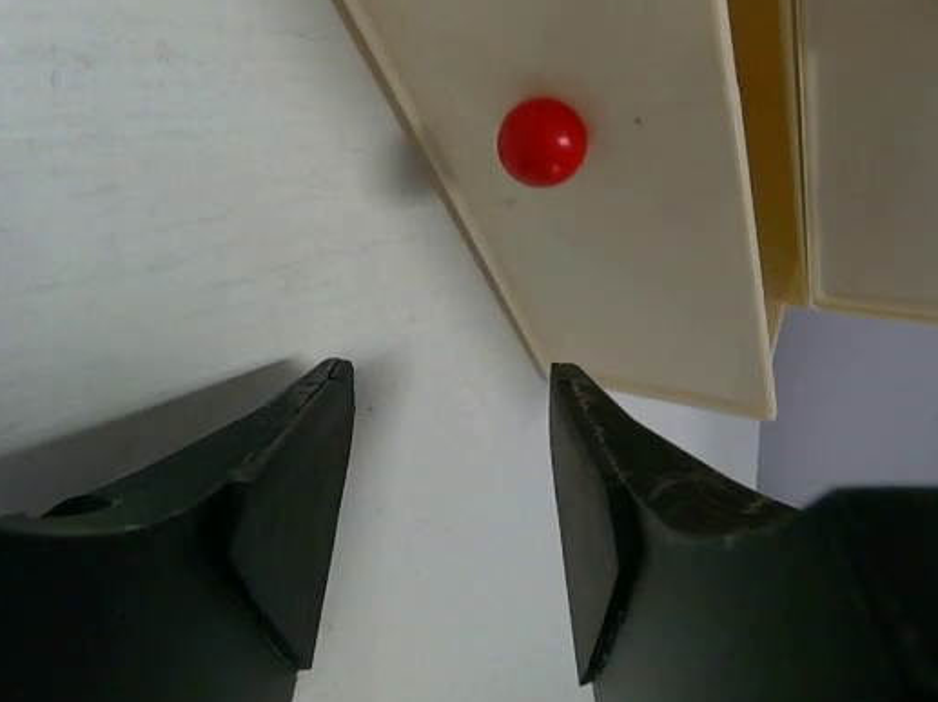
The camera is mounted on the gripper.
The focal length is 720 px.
fingertips → the drawer located at (933,109): 13 centimetres
